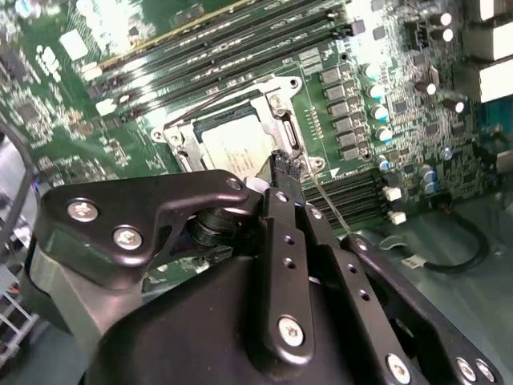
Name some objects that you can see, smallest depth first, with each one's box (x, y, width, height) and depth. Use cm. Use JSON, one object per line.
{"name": "black cable", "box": [423, 206, 67, 68], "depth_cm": 18.1}
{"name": "green motherboard", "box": [0, 0, 497, 229], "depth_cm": 19.3}
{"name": "black cable", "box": [0, 121, 35, 126], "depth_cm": 20.7}

